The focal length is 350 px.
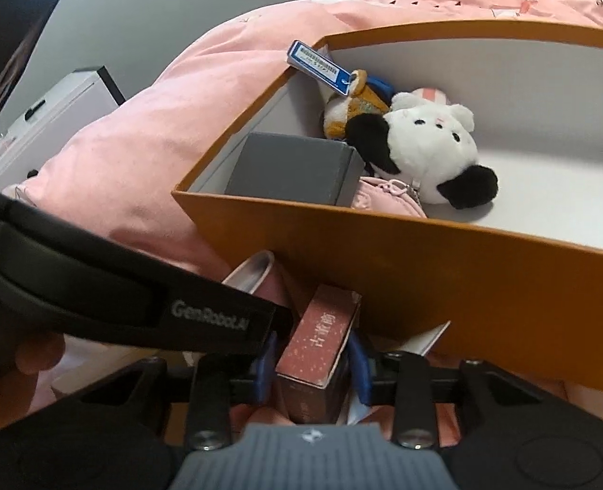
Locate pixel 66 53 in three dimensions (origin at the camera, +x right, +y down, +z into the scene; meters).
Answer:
(-0.808, -0.656, 0.891)

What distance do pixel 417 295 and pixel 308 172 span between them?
95mm

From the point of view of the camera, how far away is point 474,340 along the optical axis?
0.161 m

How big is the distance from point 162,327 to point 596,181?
0.314m

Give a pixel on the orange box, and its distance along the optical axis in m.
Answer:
[462,293], 0.134 m

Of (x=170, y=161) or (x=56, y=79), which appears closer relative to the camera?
(x=170, y=161)

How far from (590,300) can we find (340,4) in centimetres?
44.8

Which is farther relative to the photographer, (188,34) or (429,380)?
(188,34)

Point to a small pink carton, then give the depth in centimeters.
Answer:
[319,336], 14.5 centimeters

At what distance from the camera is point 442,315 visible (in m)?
0.155

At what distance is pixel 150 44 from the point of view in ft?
3.524

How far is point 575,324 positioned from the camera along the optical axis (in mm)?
109

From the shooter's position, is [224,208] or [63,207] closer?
[224,208]

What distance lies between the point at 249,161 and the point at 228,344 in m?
0.152

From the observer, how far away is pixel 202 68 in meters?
0.312

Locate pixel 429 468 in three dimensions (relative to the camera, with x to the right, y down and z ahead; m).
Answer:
(0.019, 0.034, 0.044)

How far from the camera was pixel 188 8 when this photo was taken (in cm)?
108.8

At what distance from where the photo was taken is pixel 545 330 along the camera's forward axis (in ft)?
0.404

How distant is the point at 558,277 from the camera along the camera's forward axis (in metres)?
0.097
